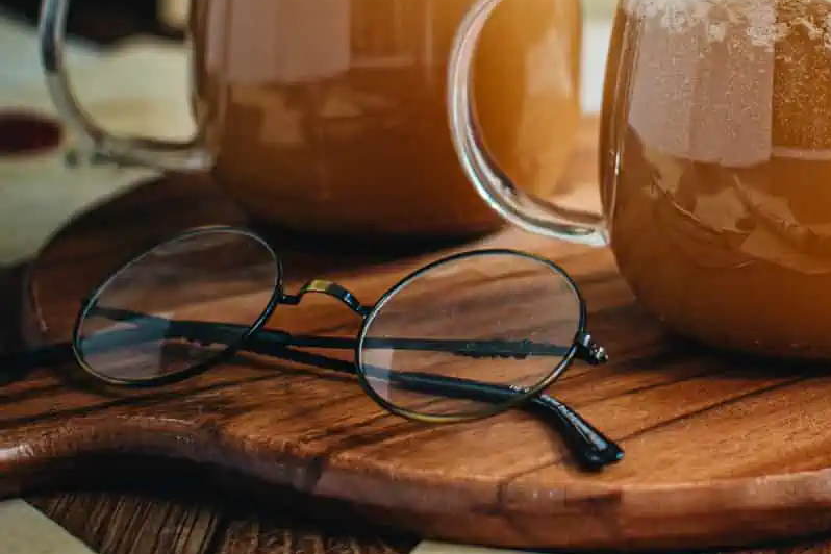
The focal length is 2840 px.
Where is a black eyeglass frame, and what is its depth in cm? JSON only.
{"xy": [370, 315], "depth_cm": 61.3}
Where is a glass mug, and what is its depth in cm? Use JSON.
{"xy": [799, 123], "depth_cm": 58.0}
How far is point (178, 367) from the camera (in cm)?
61.4
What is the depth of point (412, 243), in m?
0.673
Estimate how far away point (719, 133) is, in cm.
58.6
